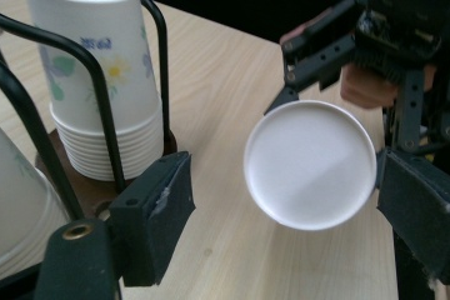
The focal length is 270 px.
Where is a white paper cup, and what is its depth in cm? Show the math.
Pixel: (310, 155)
Opposite edges: (244, 165), (375, 165)
Span in the image = 375 - 244 = 131 px
Actual span ≈ 5.4 cm
Distance from the camera = focal length · actual span / span in the image = 270 · 5.4 / 131 = 11.1 cm
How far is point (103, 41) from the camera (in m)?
0.14
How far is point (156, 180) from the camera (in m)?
0.08
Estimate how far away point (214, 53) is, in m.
0.42
